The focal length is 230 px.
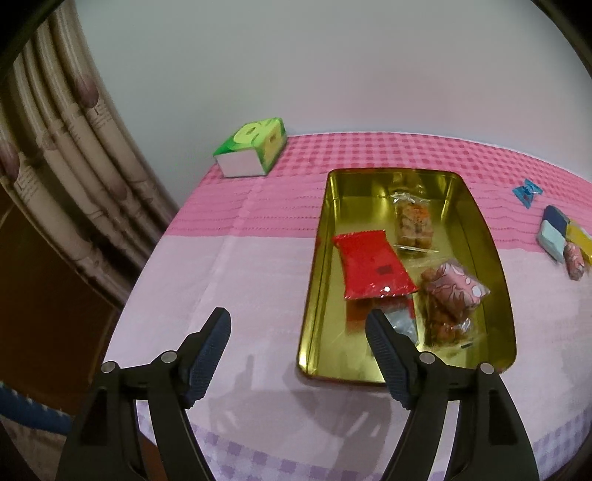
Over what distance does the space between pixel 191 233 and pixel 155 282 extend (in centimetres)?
9.6

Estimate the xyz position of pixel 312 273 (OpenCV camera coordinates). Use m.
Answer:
(0.013, 0.019, 0.187)

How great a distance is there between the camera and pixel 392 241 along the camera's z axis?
0.796ft

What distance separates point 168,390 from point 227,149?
39.3 cm

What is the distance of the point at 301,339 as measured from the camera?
155 mm

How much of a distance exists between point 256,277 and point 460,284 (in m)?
0.208

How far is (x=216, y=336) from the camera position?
0.298ft

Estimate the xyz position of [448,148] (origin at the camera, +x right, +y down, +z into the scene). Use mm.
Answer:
(302, -202, 343)

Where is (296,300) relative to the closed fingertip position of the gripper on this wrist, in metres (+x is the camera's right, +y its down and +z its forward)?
(0.001, 0.017, 0.098)

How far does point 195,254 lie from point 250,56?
1.349ft

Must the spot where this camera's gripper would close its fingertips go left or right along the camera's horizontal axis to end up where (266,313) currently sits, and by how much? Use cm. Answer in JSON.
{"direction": "left", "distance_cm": 3.0}

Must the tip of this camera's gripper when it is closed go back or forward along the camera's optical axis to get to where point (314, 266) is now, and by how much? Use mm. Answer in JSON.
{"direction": "forward", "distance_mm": 60}

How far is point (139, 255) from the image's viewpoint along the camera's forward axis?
0.656 m

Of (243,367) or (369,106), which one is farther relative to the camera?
(369,106)

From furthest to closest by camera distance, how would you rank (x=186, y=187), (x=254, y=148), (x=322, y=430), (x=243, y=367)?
1. (x=186, y=187)
2. (x=254, y=148)
3. (x=243, y=367)
4. (x=322, y=430)

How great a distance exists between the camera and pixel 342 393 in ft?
0.529

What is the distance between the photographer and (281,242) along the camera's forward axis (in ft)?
0.924

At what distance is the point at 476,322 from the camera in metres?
0.162

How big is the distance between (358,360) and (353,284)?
6.8 centimetres

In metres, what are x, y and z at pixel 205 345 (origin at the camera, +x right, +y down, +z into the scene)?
(-0.036, 0.038, 0.079)

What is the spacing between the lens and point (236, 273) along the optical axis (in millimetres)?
266

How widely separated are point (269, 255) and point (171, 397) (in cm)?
22.6

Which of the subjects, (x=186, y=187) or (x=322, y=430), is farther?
(x=186, y=187)

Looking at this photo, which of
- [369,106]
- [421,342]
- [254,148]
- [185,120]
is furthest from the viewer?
[185,120]

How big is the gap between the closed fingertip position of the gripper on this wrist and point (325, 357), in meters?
0.083

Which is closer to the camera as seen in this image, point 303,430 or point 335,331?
point 303,430

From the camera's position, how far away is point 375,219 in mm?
268
